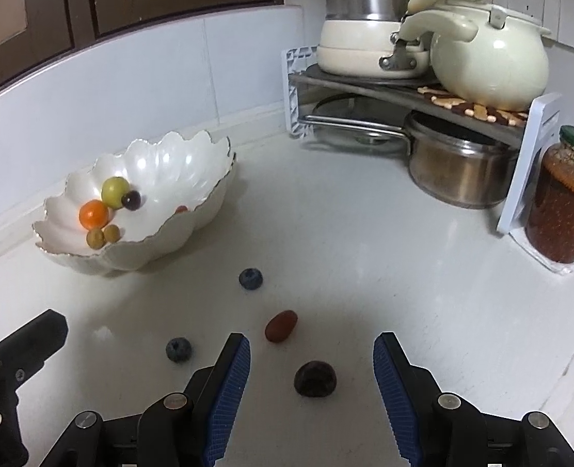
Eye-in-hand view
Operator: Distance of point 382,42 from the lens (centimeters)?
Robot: 36.0 cm from the camera.
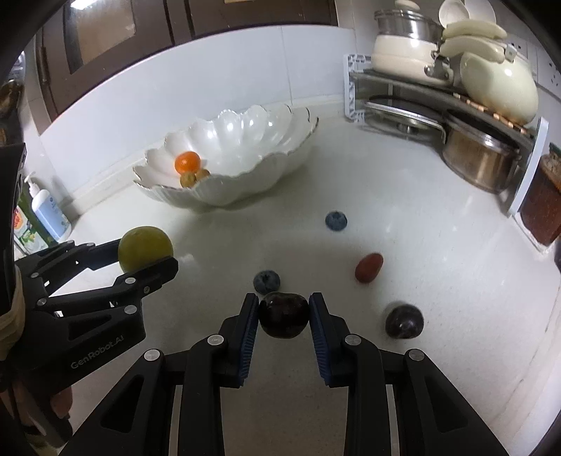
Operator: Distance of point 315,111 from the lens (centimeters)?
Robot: 43.7 cm from the camera.
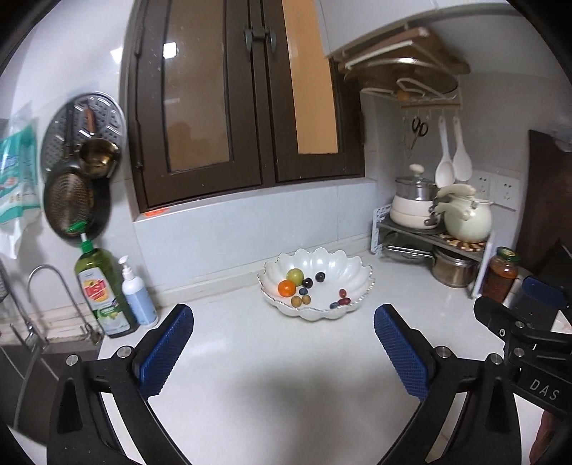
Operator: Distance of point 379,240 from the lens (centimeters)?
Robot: 72.2 cm from the camera.
